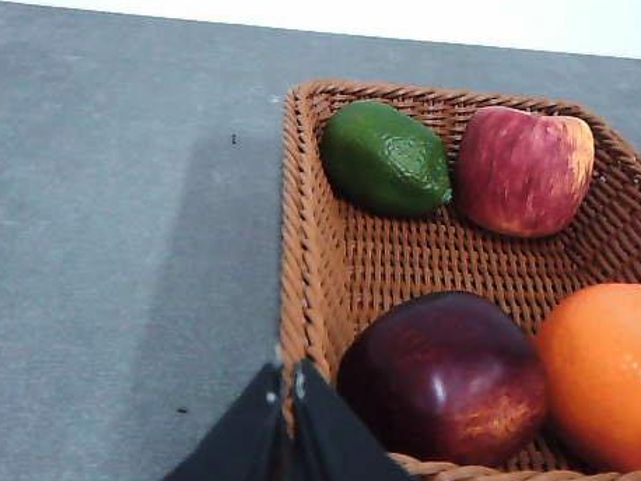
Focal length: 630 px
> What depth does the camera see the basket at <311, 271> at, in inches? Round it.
Looks like 9 inches.
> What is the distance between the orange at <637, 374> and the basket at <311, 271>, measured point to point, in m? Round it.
Straight line: 0.11 metres.
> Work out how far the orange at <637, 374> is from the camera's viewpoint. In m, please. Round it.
Its depth is about 0.21 metres.
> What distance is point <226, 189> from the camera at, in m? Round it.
0.40 metres.
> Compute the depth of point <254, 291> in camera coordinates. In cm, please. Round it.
I'd say 32 centimetres.
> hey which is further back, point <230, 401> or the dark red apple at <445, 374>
Point <230, 401> is the farther one.
